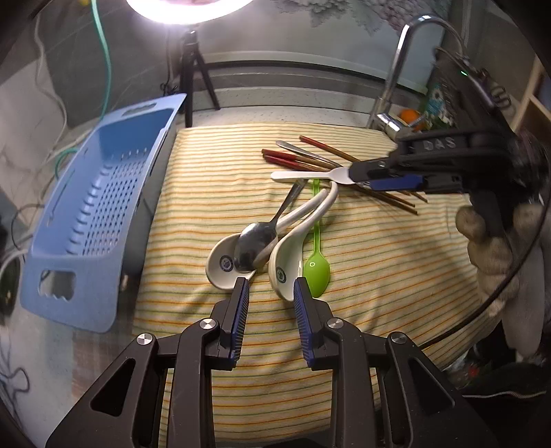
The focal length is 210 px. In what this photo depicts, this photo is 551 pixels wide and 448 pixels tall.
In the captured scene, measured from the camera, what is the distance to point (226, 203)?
233 mm

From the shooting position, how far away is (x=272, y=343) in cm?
15.5

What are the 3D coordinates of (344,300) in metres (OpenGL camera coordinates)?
(0.066, -0.065, -0.177)

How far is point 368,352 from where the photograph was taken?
64 mm

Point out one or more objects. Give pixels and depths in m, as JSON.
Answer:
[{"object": "green spoon", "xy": [317, 265], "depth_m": 0.192}, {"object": "striped cloth", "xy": [214, 179], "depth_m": 0.252}, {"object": "metal spoon", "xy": [257, 241], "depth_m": 0.189}, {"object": "blue basket", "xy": [100, 203], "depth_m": 0.255}]

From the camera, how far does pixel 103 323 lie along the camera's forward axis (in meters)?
0.109

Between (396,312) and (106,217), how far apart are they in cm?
38.3

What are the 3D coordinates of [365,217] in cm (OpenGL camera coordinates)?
(11.1, 1.3, -23.3)

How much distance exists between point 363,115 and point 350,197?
0.381 metres

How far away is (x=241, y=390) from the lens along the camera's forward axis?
0.430ft

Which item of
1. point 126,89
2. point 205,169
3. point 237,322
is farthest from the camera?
point 126,89

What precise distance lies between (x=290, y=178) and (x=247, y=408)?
9.68 inches

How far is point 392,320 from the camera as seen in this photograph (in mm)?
165

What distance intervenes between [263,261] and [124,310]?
0.527ft

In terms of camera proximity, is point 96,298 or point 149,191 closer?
point 96,298

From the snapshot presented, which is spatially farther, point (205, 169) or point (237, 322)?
point (205, 169)

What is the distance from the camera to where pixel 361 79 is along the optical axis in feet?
1.455

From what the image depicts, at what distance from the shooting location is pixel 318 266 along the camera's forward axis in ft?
0.626
